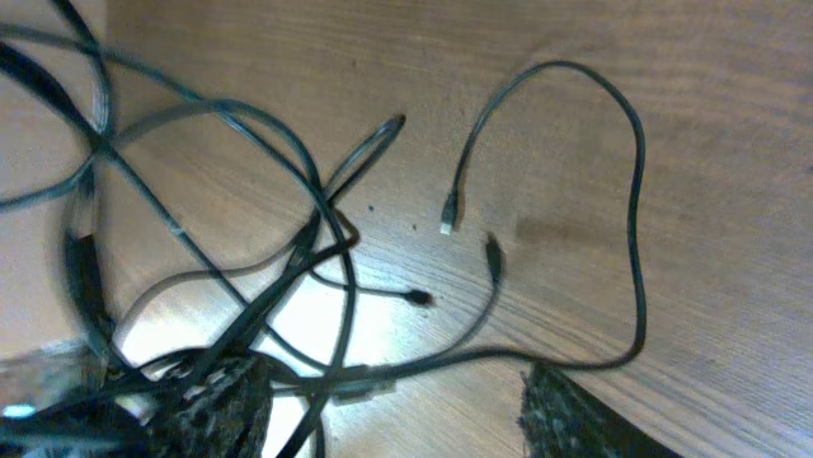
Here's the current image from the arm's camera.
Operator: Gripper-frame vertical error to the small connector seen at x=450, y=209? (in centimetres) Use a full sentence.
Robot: The TCP, moving up or down in the end effector's frame to center on the small connector seen at x=450, y=209, needs to go 3.9 centimetres down.
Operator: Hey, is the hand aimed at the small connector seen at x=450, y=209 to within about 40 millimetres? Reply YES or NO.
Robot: NO
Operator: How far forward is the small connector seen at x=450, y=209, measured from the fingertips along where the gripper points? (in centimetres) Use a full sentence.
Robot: Along the gripper's pointing direction, the small connector seen at x=450, y=209 lies ahead of the fingertips by 20.3 centimetres.
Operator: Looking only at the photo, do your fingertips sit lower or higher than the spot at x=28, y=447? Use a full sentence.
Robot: In the photo, the fingertips appear higher than the spot at x=28, y=447.
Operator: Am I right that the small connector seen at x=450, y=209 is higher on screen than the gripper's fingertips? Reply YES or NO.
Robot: YES.
